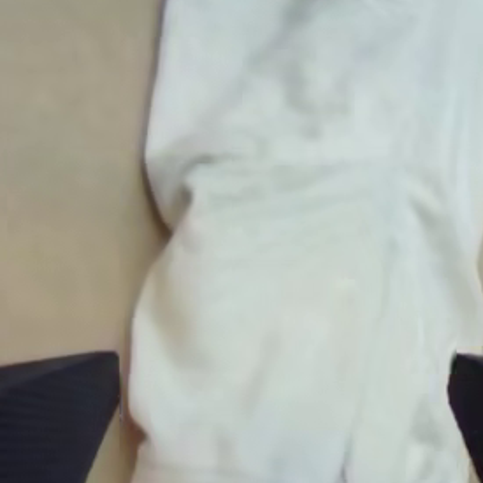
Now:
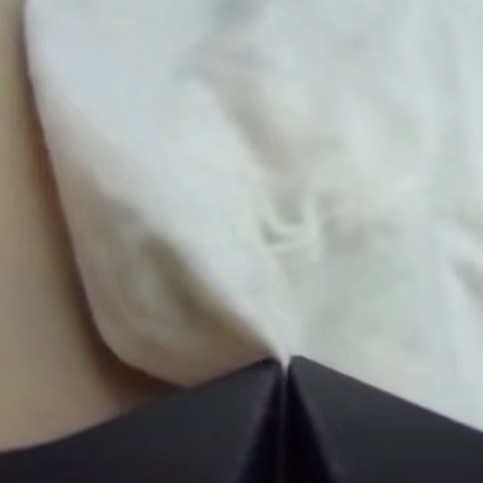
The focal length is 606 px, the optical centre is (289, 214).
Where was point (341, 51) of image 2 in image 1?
[366, 54]
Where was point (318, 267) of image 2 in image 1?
[333, 185]
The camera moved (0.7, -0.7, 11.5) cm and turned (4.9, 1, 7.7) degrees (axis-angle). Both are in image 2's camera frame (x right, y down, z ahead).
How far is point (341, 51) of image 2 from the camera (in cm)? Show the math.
Same point in image 1: (366, 54)
Lens distortion: too large to triangulate
Depth ≈ 20.1 cm
